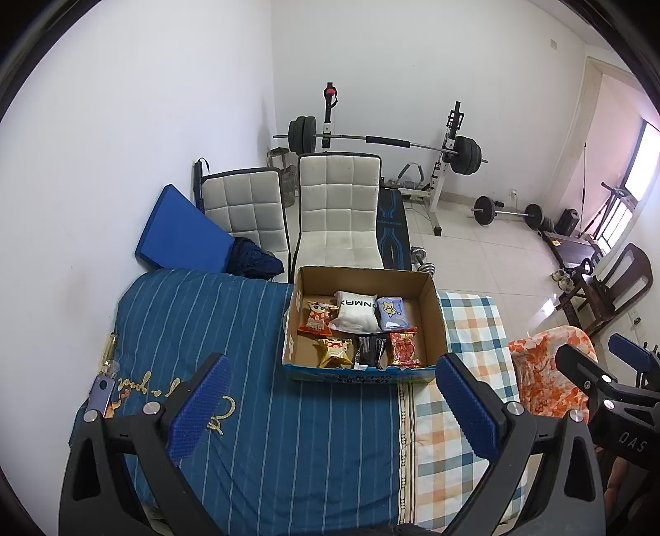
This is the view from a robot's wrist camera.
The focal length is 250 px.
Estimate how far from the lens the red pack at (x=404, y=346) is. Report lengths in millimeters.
555 millimeters
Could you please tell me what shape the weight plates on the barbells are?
The weight plates are round, like discs.
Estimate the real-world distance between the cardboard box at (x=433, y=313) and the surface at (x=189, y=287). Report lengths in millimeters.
665 millimeters
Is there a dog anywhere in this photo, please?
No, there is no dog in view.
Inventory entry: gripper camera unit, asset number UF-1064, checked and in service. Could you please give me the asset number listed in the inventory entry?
UF-1064
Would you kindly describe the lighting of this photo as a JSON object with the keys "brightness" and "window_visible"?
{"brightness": "bright", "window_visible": true}
